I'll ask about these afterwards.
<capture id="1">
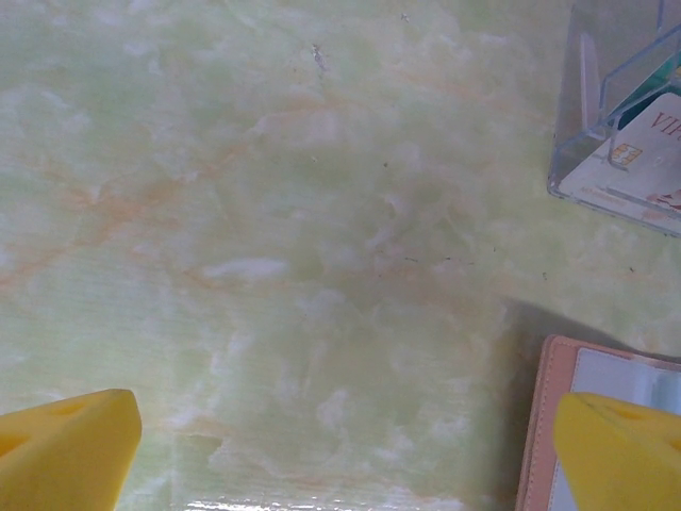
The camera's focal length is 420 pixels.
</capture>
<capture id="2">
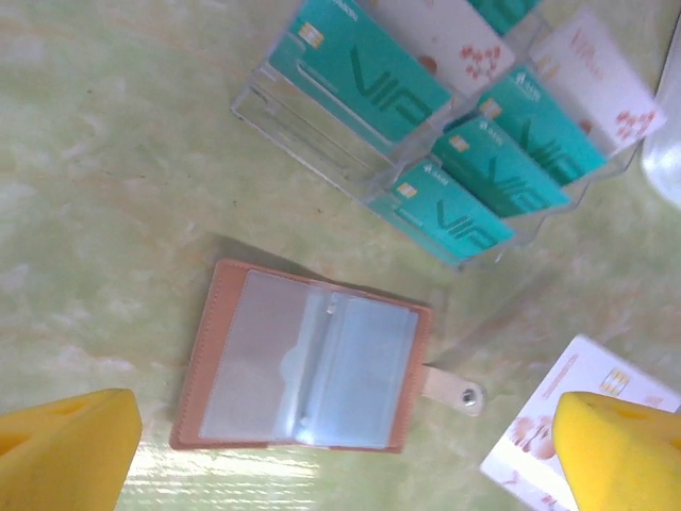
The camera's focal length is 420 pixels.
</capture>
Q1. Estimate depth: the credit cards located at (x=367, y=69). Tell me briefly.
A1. Estimated at 21.5cm.

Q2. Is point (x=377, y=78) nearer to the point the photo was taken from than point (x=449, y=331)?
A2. Yes

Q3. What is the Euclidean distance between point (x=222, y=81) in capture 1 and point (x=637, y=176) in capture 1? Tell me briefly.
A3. Best guess: 18.1cm.

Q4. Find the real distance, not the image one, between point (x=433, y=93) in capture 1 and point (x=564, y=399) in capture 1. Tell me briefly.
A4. 13.9cm

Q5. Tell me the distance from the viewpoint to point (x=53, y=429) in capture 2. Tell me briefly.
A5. Its depth is about 7.0cm.

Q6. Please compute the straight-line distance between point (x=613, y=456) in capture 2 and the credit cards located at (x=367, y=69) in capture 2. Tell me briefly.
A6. 19.7cm or so.

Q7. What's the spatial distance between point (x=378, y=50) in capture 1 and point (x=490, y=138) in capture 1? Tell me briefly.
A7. It comes to 6.3cm.

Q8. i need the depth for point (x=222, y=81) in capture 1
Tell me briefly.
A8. It's 15.6cm away.

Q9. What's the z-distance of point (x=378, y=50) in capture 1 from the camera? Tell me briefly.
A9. It's roughly 17.5cm from the lens.

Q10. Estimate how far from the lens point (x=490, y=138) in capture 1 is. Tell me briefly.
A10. 18.8cm or so.

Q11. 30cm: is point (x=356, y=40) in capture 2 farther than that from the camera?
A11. No

